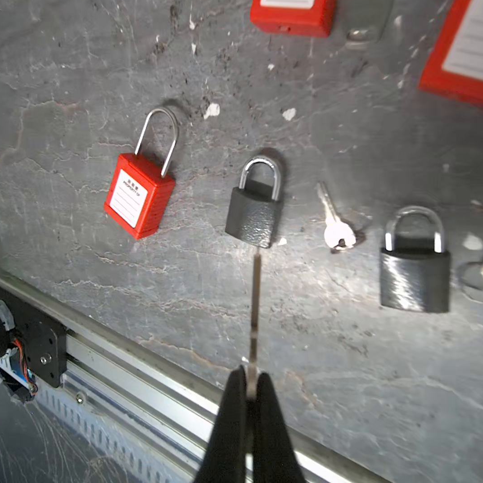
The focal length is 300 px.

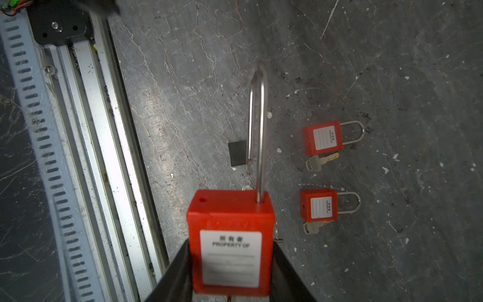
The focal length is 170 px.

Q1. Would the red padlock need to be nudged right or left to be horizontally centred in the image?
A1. left

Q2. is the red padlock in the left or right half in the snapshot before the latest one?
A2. left

